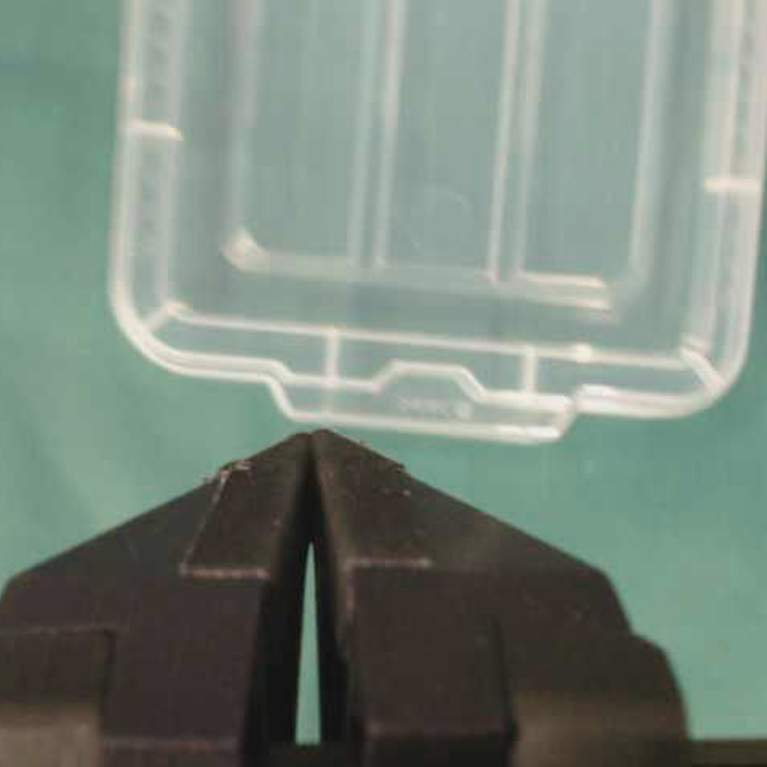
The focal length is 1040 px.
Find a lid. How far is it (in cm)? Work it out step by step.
Location: (465, 216)
Edge pixels: (115, 220), (758, 220)
Span in the image = 758 - 115 = 643 px
True span ~ 20.3 cm
Distance from the camera = focal length * true span / span in the image = 1040 * 20.3 / 643 = 32.8 cm
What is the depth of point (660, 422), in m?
0.330
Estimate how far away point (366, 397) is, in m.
0.332
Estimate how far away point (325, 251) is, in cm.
33.0
